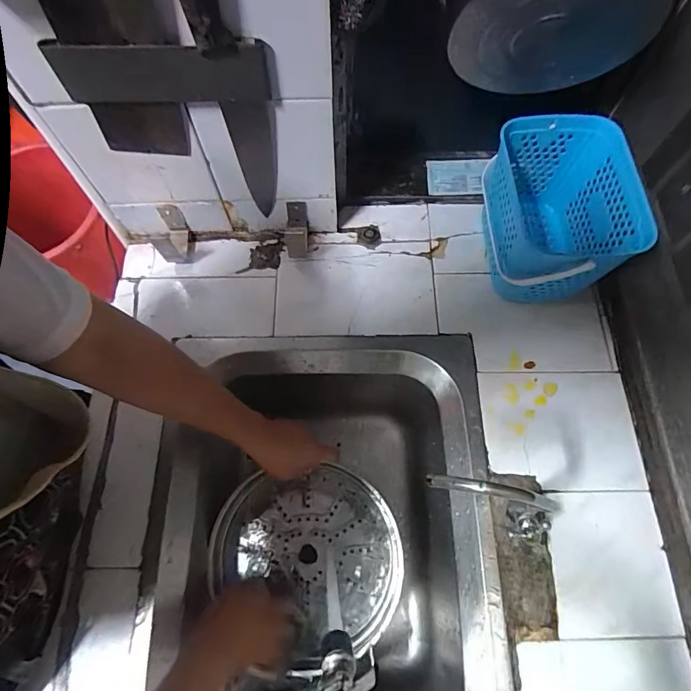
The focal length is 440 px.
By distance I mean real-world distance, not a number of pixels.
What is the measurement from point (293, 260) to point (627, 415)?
0.487 metres

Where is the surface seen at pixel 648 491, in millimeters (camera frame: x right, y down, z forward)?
(361, 174, 524)

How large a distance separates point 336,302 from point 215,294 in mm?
170

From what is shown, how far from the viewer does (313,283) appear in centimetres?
62.6

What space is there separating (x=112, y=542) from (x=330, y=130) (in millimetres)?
536

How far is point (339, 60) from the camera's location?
461 mm

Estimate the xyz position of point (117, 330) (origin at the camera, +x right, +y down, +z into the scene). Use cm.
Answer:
(-20.7, -1.4, 40.1)

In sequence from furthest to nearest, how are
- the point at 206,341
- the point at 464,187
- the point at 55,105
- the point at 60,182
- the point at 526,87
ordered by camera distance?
the point at 60,182 → the point at 464,187 → the point at 206,341 → the point at 526,87 → the point at 55,105

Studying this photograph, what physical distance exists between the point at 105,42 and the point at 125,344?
0.865 feet

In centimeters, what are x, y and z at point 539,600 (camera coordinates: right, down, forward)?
(20.9, 27.5, 47.5)

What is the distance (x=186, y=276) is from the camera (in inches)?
24.68

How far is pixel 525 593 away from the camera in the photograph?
478 millimetres

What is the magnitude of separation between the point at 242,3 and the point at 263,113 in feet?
0.322

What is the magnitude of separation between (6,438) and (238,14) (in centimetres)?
38.4

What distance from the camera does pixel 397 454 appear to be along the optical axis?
2.430 feet

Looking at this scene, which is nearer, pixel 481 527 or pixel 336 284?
pixel 481 527

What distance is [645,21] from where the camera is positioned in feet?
1.291

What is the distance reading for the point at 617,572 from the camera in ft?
1.619

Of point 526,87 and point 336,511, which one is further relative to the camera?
point 336,511

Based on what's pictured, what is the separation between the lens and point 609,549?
1.649 ft

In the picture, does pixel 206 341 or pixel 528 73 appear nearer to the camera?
pixel 528 73

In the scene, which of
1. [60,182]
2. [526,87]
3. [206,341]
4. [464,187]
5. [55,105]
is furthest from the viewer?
[60,182]

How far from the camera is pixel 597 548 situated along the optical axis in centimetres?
50.3
